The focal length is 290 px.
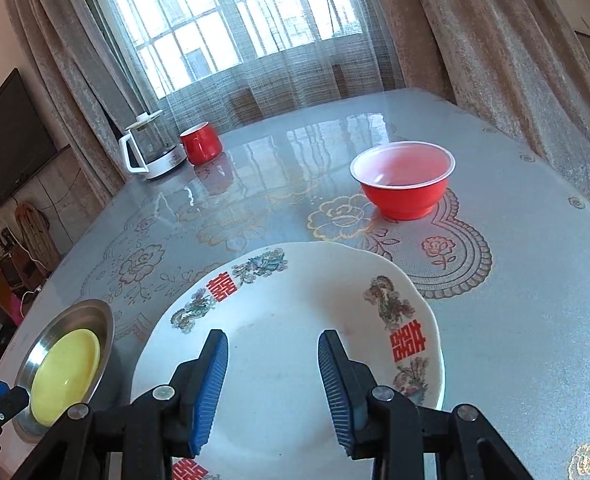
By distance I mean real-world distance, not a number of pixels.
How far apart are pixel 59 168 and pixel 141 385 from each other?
66.94 inches

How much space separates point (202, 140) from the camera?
2.095ft

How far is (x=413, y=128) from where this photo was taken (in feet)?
1.63

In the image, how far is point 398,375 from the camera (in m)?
0.14

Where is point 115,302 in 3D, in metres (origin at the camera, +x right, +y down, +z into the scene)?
(-0.243, 0.082, 0.338)

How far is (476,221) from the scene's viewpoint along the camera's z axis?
267 mm

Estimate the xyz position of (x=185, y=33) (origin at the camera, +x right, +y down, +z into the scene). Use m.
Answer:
(-0.453, -0.917, 0.987)

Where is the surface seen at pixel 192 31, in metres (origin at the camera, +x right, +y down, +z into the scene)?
(-0.418, -0.920, 0.983)

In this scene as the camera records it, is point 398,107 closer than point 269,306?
No

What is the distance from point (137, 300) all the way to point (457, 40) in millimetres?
1002

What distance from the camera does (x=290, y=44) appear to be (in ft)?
3.05

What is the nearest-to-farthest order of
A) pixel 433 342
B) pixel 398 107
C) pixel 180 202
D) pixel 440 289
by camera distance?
1. pixel 433 342
2. pixel 440 289
3. pixel 180 202
4. pixel 398 107

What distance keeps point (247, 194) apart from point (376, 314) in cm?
33.5

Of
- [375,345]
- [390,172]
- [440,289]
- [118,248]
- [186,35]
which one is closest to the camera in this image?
[375,345]

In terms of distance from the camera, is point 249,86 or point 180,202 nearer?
point 180,202

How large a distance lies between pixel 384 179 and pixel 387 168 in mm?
14

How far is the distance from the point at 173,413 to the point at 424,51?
3.577 feet

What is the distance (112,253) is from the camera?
463 mm

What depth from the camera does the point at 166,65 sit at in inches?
41.53

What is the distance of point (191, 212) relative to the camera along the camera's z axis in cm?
47.5

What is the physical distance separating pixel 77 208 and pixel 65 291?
4.371 ft

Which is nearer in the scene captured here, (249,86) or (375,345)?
(375,345)

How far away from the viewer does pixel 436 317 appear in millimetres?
201
